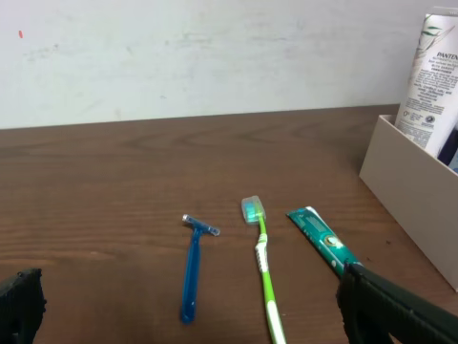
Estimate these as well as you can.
Hand placement for shoving the teal toothpaste tube located at (336, 253) away from the gripper: right or left side of it, from the camera's view?
left
Is the toothbrush located at (253, 210)'s pixel column index in the image lower than the teal toothpaste tube located at (336, 253)'s?
yes
